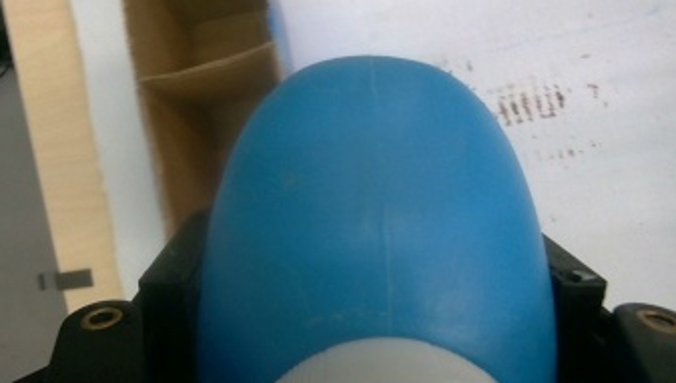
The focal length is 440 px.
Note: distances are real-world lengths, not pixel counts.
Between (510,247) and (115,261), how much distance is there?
49.7 cm

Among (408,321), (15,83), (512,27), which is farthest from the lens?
(15,83)

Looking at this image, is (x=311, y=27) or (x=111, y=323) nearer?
(x=111, y=323)

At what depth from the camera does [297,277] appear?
65mm

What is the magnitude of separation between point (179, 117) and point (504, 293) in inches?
13.11

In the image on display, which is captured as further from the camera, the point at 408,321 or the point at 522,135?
the point at 522,135

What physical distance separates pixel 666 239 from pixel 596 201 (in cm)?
7.8

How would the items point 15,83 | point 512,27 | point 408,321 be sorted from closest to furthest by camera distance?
1. point 408,321
2. point 512,27
3. point 15,83

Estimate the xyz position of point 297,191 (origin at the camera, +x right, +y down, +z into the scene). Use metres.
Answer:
(-0.007, 0.000, 0.071)

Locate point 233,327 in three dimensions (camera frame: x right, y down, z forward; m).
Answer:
(-0.017, 0.022, 0.067)

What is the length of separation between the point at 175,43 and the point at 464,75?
28.1 cm

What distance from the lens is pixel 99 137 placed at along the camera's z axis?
18.24 inches

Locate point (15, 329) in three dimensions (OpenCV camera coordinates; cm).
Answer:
(-88.3, 37.9, 111.2)

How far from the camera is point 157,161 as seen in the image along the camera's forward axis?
0.969ft

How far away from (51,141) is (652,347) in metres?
0.558

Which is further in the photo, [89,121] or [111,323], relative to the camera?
[89,121]

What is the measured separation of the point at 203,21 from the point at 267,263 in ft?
1.433

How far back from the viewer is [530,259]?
7.5 cm

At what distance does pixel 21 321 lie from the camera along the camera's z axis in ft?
3.646

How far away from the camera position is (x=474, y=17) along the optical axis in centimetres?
45.1

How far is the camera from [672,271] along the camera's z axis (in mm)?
454

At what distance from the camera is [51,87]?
47.2 centimetres

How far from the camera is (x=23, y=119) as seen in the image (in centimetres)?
110.5
